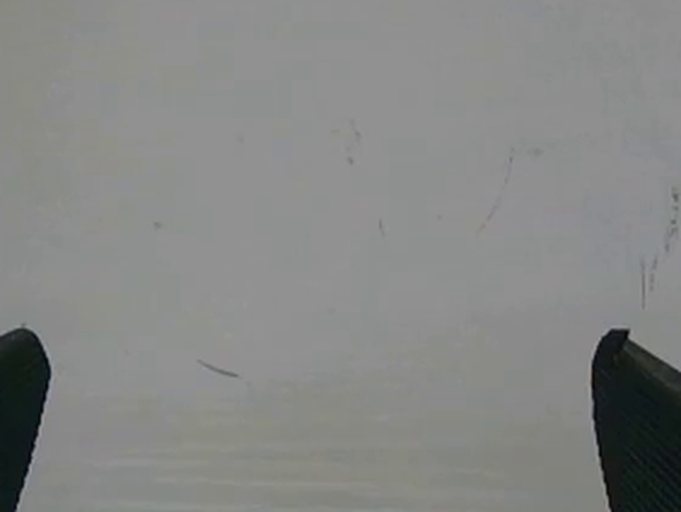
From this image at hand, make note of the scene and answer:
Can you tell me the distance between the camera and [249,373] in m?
0.272

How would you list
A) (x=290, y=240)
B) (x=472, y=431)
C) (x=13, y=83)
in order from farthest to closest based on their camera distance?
(x=13, y=83)
(x=290, y=240)
(x=472, y=431)

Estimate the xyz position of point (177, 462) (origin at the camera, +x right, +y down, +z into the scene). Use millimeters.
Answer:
(-45, 56, 259)

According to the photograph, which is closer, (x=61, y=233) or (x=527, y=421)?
(x=527, y=421)

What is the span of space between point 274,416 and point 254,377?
0.045 feet

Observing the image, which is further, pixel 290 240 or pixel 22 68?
pixel 22 68

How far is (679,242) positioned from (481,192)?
6.2 cm

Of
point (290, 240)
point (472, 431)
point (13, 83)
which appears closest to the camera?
point (472, 431)

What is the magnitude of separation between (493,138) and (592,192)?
3.8 cm

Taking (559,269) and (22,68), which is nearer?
(559,269)

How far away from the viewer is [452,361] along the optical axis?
26.9cm

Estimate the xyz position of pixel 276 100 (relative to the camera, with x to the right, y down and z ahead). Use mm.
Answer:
(-23, -55, 330)

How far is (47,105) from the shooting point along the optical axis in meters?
0.338

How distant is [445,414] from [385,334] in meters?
0.030

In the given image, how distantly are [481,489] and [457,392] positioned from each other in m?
0.028

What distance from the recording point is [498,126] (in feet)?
1.034

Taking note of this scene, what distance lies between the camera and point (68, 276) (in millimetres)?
295

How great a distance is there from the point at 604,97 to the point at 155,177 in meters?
0.154

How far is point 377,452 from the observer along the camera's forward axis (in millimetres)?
255

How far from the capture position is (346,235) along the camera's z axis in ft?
0.971

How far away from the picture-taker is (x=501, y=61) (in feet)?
1.089

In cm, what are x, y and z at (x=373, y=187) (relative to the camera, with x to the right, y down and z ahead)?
(1.0, -2.2, 30.5)

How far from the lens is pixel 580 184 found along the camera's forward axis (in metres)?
0.299
